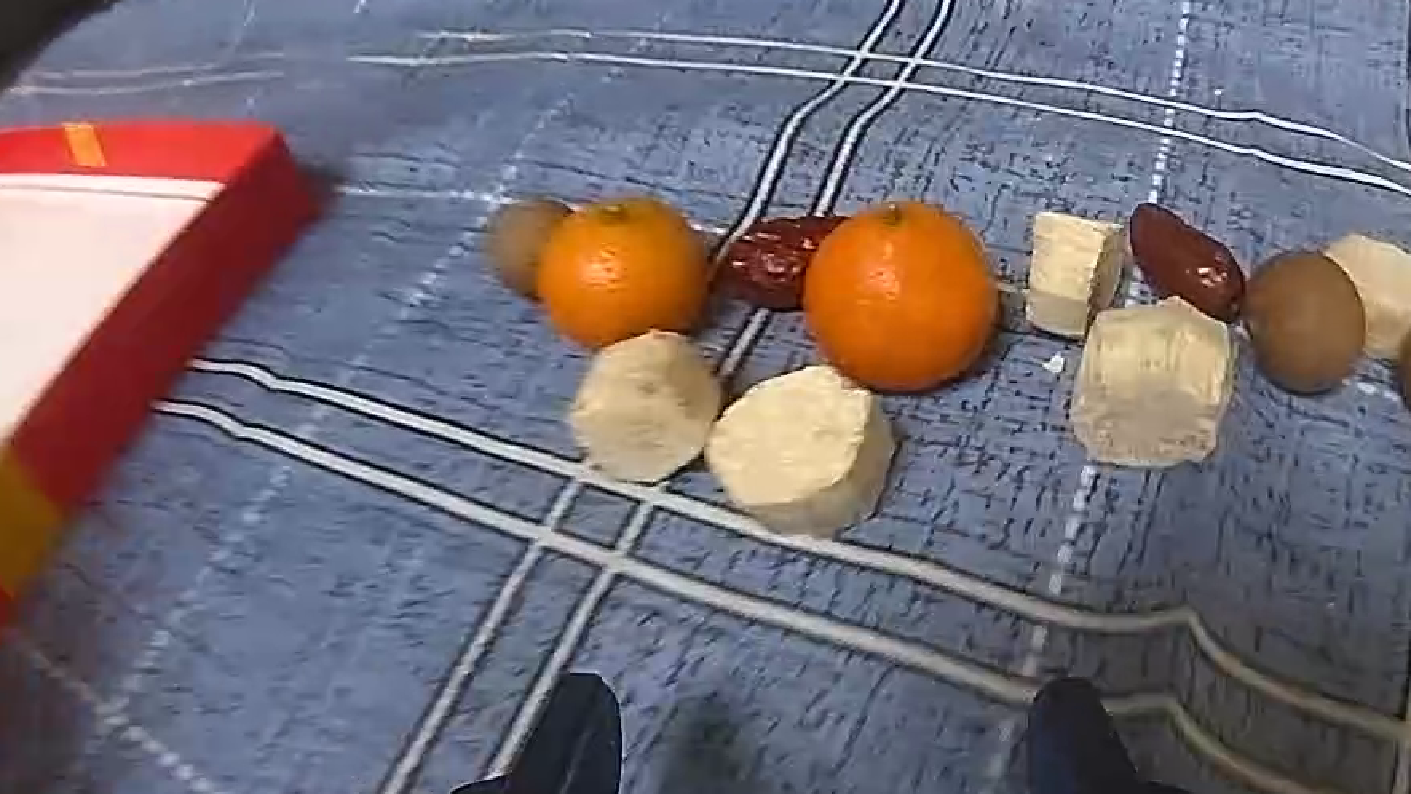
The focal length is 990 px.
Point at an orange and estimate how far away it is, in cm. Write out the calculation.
Location: (897, 286)
Edge pixels: (805, 297), (996, 297)
Apparent size = 996 - 805 = 191 px
True size ≈ 3.3 cm
Depth = focal length × true size / apparent size = 990 × 3.3 / 191 = 17.1 cm
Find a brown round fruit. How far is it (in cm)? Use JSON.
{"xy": [1306, 315], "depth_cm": 15.7}
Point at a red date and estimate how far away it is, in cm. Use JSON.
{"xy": [1191, 264], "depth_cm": 17.3}
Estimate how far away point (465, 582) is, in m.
0.163
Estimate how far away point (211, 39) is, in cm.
35.0
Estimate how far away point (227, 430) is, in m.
0.194
